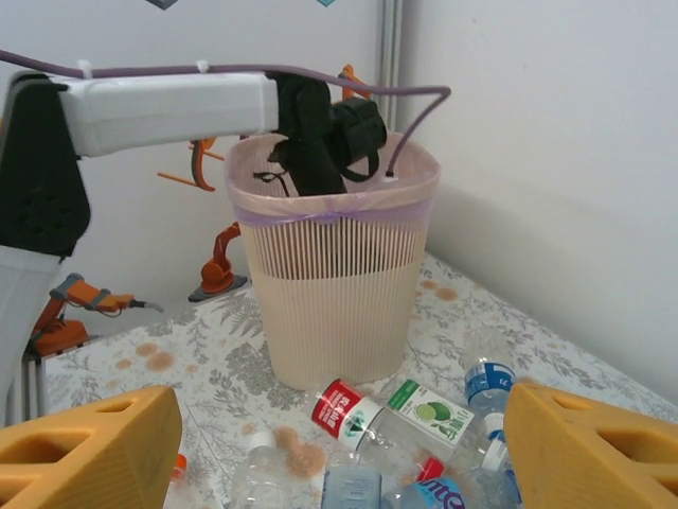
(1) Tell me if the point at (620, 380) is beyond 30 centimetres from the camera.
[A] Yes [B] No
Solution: A
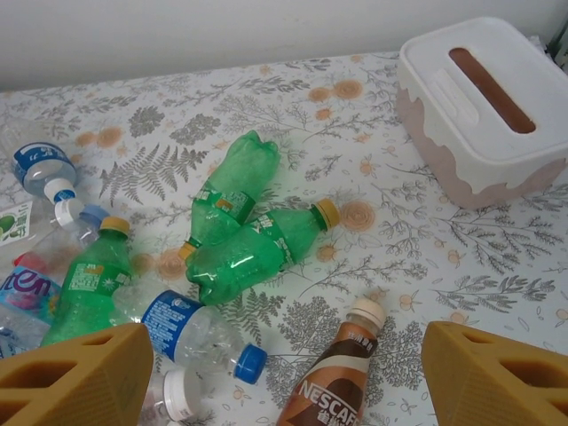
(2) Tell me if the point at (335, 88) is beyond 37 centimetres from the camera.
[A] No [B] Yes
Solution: B
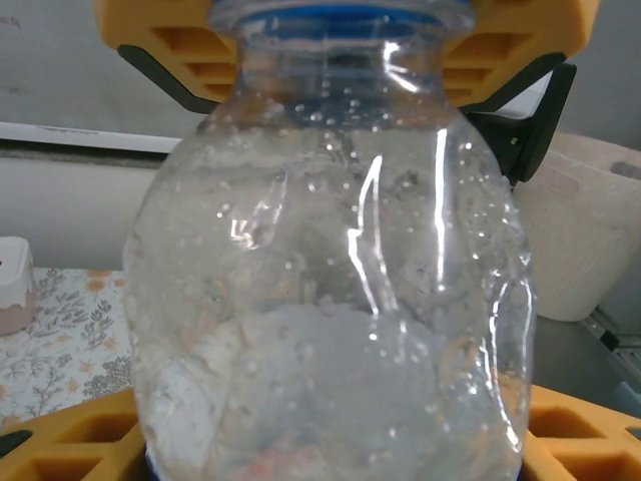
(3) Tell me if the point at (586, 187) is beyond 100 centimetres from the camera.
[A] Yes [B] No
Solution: B
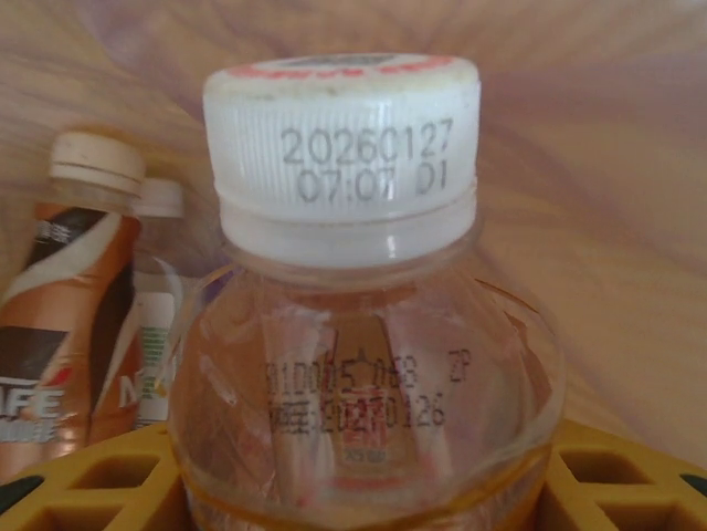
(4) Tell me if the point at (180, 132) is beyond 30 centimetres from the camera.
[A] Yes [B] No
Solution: B
